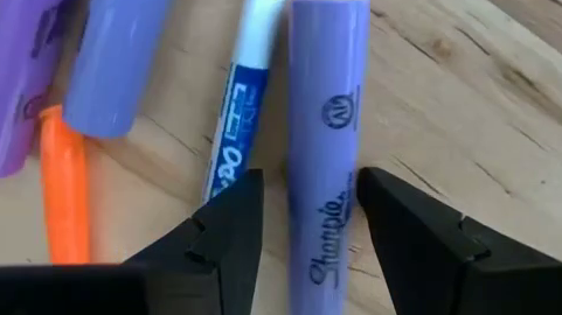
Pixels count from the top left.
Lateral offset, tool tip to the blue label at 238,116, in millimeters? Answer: left by 22 mm
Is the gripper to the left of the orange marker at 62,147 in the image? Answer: no
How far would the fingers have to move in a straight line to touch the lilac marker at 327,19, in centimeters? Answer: 4.9 cm
